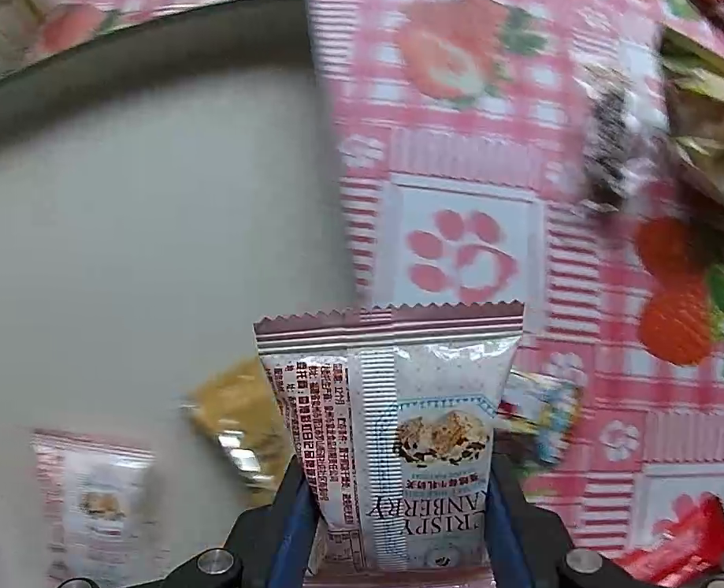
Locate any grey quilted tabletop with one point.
no grey quilted tabletop in this image

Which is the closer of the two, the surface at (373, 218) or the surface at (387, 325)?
the surface at (387, 325)

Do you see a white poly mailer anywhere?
no

